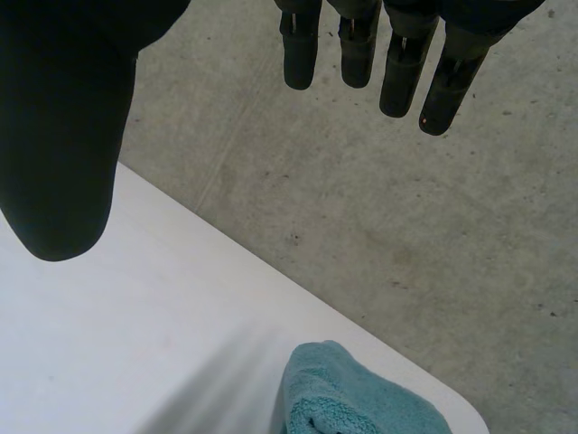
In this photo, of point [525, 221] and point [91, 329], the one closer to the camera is point [91, 329].
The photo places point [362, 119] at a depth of 631 millimetres.
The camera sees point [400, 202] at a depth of 629 millimetres.
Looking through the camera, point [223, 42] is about 684 millimetres away.
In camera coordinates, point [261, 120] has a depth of 682 millimetres.
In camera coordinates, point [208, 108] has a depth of 709 millimetres.
